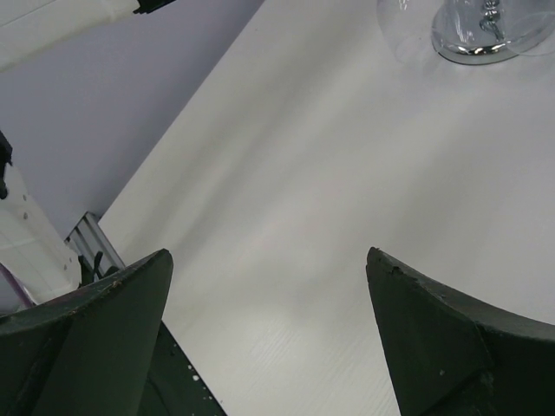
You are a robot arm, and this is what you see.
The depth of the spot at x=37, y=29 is 23 centimetres.
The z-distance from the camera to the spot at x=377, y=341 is 36 centimetres.
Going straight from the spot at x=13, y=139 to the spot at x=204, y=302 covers 49 centimetres.
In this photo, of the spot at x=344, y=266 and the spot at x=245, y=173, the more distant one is the spot at x=245, y=173.
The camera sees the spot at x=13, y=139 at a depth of 63 centimetres.
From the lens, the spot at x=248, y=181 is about 55 centimetres away.
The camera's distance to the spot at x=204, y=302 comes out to 50 centimetres.
